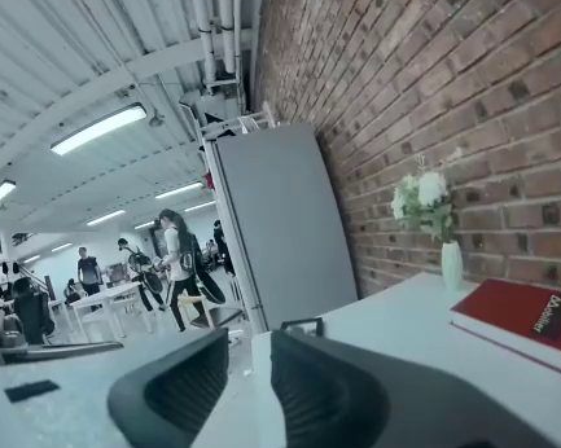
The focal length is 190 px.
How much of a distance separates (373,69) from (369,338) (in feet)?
2.531

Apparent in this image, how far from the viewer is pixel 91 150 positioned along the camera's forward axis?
1999 mm

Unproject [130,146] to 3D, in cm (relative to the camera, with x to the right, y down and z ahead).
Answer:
(-224.8, -123.5, 238.5)

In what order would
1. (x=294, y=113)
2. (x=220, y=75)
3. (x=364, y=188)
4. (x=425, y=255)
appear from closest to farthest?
1. (x=425, y=255)
2. (x=364, y=188)
3. (x=294, y=113)
4. (x=220, y=75)

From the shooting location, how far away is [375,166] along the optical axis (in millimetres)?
715

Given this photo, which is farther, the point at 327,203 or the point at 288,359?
the point at 327,203

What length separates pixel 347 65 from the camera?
63.1 cm

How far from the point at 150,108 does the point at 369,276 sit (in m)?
2.421

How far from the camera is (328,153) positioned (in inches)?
39.47

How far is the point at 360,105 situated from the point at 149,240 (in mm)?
3881

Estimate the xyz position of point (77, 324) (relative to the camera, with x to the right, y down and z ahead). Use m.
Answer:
(-3.580, 1.784, 2.111)

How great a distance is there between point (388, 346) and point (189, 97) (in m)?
2.505

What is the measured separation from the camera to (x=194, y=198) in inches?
139.68

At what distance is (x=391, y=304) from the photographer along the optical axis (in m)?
0.474

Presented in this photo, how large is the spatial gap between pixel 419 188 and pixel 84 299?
2.955 metres

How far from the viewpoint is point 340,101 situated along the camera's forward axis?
2.510ft

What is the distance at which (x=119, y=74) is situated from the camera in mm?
1081

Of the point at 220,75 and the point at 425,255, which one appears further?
the point at 220,75

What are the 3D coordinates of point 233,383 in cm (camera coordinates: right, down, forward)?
(-29.3, 112.3, 109.9)

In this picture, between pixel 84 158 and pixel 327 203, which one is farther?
pixel 84 158

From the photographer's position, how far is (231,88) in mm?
1823

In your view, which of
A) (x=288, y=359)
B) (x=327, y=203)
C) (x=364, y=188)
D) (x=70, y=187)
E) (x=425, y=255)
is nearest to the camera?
(x=288, y=359)

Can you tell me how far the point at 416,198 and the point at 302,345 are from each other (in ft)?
1.686
